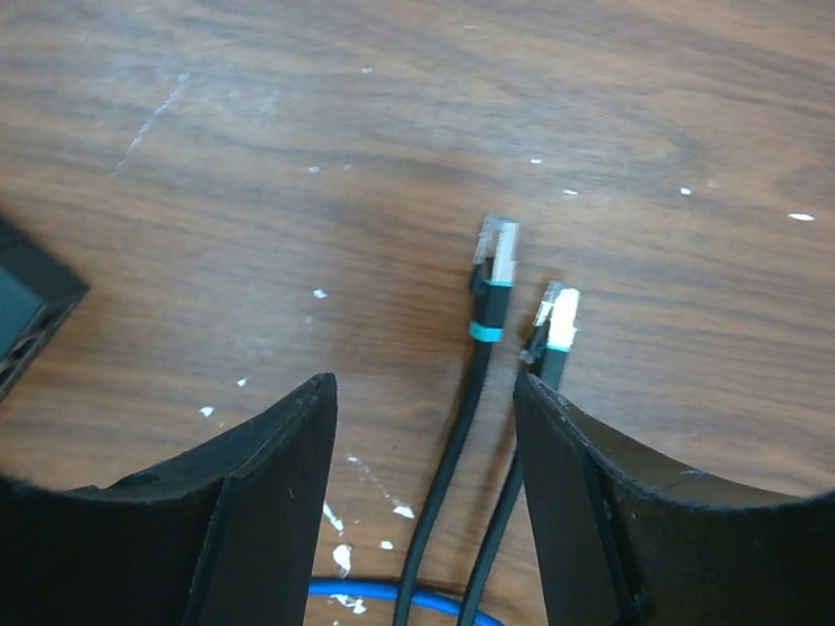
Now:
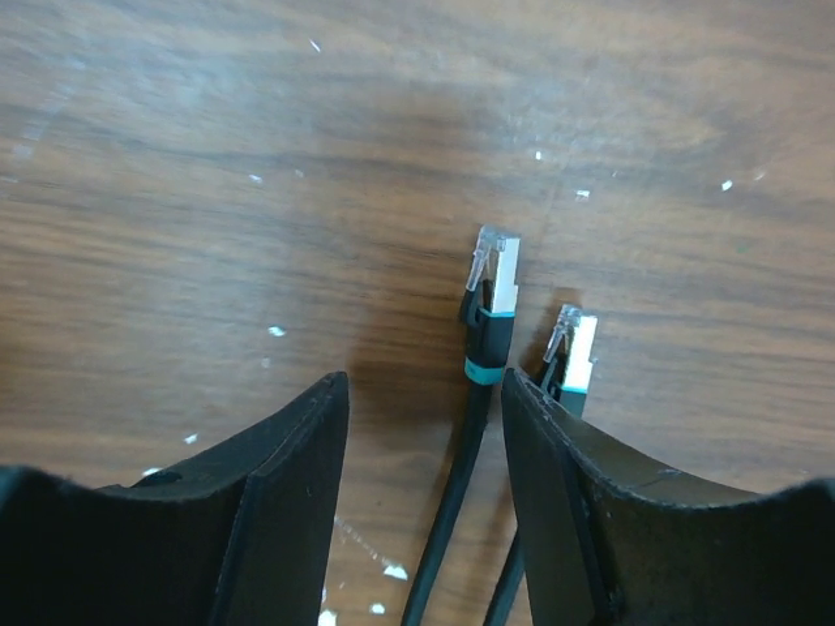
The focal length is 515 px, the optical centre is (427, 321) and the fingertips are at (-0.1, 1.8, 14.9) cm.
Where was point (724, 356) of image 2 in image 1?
[685, 333]
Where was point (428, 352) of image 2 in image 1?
[442, 316]
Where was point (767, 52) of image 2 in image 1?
[716, 88]
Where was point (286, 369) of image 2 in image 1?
[325, 326]
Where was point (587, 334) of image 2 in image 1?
[570, 306]
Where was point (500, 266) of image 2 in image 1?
[500, 245]
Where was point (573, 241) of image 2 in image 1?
[561, 231]
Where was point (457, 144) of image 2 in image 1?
[471, 149]
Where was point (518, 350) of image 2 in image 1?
[514, 318]
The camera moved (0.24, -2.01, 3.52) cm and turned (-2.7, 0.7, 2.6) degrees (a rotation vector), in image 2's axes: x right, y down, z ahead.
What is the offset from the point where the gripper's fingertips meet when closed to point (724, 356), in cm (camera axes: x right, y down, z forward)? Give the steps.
In image 1: (685, 333)
Lens distortion: small
Without the rotation = (685, 333) rotated by (2.7, -0.7, -2.6) degrees = (677, 297)
Parallax in y = 297 - 356 = -59 px
Pixels from centre = 297 - 321 = -24 px
Depth = (focal length * move down - pixels from centre * move ahead) / parallax = (515 * (-2.01) - (-24) * 3.52) / (-59) = (-1035.15 - (-84.48)) / (-59) = -950.67 / (-59) = 16.1 cm
Right of the camera = (x - centre x) * depth / focal length = (724 - 427) * 16.1 / 515 = 9.3 cm
Down from the camera = (y - centre y) * depth / focal length = (356 - 321) * 16.1 / 515 = 1.1 cm
Offset = (right, down, depth) - fingertips = (9.3, 1.1, 16.1) - (-0.1, 1.8, 14.9) = (9.4, -0.7, 1.2) cm
Would closing now pinch that exact spot? no
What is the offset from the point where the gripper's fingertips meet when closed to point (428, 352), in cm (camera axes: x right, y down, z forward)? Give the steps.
In image 1: (442, 316)
Lens distortion: small
Without the rotation = (442, 316) rotated by (2.7, -0.7, -2.6) degrees = (435, 291)
Parallax in y = 291 - 352 = -61 px
Pixels from centre = 291 - 321 = -30 px
Depth = (focal length * move down - pixels from centre * move ahead) / parallax = (515 * (-2.01) - (-30) * 3.52) / (-61) = (-1035.15 - (-105.6)) / (-61) = -929.55 / (-61) = 15.2 cm
Right of the camera = (x - centre x) * depth / focal length = (428 - 427) * 15.2 / 515 = 0.0 cm
Down from the camera = (y - centre y) * depth / focal length = (352 - 321) * 15.2 / 515 = 0.9 cm
Offset = (right, down, depth) - fingertips = (0.0, 0.9, 15.2) - (-0.1, 1.8, 14.9) = (0.1, -0.9, 0.3) cm
Would closing now pinch that exact spot? maybe
